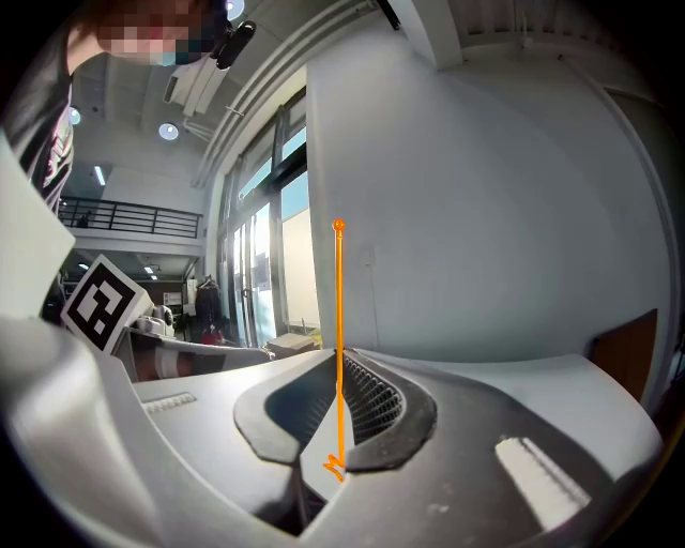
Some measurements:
- I want the one farther from the camera, pixel column 230, row 217 or pixel column 463, row 289.
- pixel column 230, row 217
- Need the camera-distance difference: pixel column 229, row 321 minus pixel column 486, row 307.
- 215 cm
- What is the Euclidean distance between pixel column 260, row 282 and pixel column 283, row 303?
- 56 cm
